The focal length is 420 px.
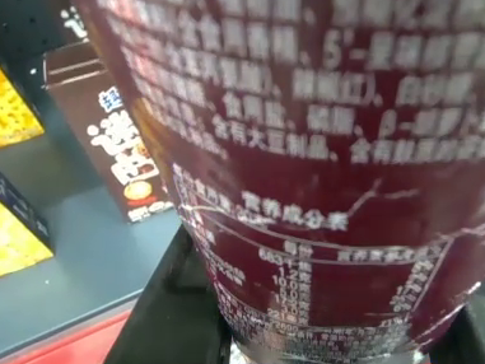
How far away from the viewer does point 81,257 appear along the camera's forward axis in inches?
14.31

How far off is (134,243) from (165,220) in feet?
0.104

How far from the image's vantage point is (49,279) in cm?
35.4

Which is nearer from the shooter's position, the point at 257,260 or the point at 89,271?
the point at 257,260

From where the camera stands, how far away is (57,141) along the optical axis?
450 mm

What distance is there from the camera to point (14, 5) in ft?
1.413

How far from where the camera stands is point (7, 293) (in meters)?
0.352

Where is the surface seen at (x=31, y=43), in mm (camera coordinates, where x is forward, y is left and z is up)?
(461, 216, 142)

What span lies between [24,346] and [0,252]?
73 mm

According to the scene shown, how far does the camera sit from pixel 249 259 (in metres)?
0.057

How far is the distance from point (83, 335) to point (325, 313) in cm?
31.3

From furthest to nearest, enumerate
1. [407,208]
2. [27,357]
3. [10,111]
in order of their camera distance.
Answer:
1. [10,111]
2. [27,357]
3. [407,208]

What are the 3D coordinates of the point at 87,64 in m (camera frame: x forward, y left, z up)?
(0.275, 0.096, 0.073)

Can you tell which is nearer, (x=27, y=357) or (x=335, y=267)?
(x=335, y=267)

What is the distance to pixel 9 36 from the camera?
0.448 m

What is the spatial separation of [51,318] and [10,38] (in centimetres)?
28.7

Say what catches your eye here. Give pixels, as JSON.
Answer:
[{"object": "spare can", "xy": [325, 147]}]

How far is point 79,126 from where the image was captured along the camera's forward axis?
0.952 ft
